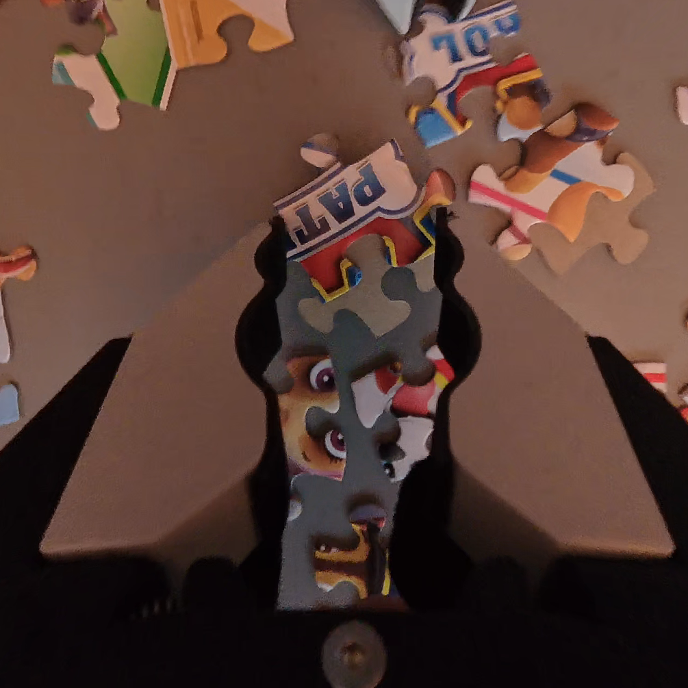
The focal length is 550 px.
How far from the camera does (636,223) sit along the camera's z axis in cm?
15.7

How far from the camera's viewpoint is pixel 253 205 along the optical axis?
0.554 ft

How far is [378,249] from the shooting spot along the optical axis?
0.152 metres

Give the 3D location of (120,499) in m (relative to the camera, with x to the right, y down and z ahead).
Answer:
(-0.027, 0.018, 0.071)

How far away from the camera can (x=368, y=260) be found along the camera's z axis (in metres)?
0.153

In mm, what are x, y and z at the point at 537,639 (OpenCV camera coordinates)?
(18, 26, 54)

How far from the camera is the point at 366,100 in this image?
0.161 metres

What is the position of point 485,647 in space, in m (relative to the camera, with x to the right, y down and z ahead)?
(0.013, 0.027, 0.054)

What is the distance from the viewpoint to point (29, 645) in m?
0.059

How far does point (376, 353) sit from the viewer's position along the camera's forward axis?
0.560 feet

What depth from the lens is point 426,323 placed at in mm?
168

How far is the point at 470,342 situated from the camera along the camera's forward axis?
96mm
